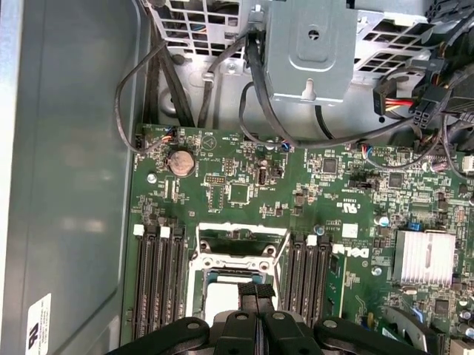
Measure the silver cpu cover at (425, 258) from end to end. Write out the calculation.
True size ≈ 4.8 cm
Edge pixels: (395, 256), (453, 260)
Apparent size = √((453 − 395)² + (260 − 256)²) = 58 px
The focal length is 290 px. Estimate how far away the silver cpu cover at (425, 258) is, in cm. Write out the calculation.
Depth = focal length × true size / apparent size = 290 × 4.8 / 58 = 24.0 cm
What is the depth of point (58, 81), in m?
0.130
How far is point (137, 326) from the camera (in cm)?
24.0
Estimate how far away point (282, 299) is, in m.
0.245
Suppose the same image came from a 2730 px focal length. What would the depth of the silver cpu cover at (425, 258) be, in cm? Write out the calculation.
Depth = focal length × true size / apparent size = 2730 × 4.8 / 58 = 225.9 cm
